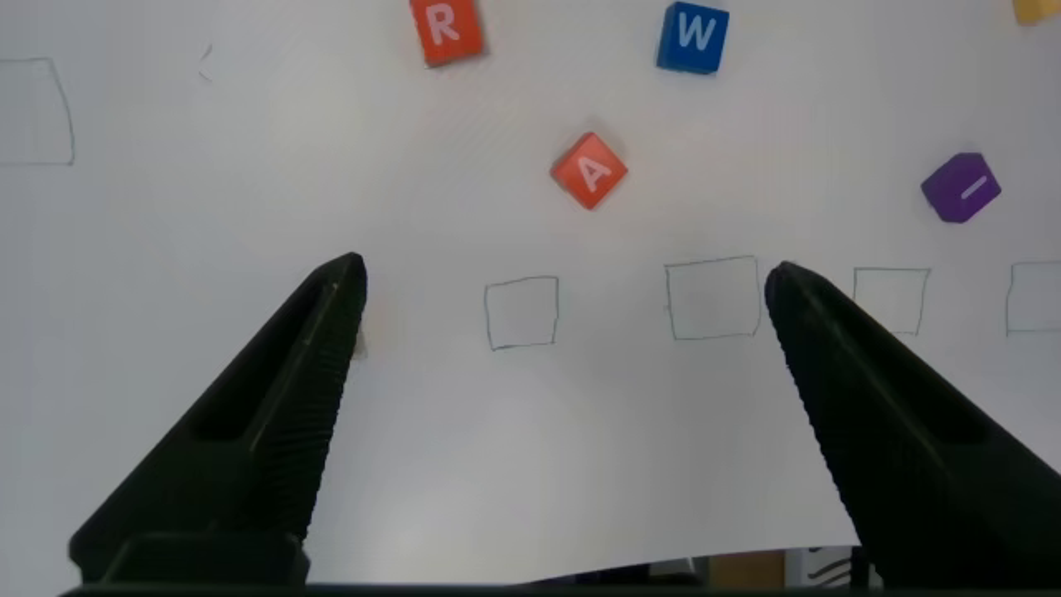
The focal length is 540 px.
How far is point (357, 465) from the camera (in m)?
0.323
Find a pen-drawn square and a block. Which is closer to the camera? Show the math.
Pen-drawn square: pixel (713, 287), depth ≈ 32.3 cm
Block: pixel (698, 40), depth ≈ 27.4 cm
Compare the depths: 27.4 < 32.3
Closer to the camera: block
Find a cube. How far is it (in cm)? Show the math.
Position in the image: (964, 188)
Opposite edges: (943, 165), (980, 210)
Span in pixels = √((980 − 943)² + (210 − 165)²) = 58 px
Actual span ≈ 3.4 cm
Depth = focal length × actual span ÷ span in pixels = 540 × 3.4 ÷ 58 = 31.7 cm
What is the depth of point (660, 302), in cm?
32.1
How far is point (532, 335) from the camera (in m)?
0.317
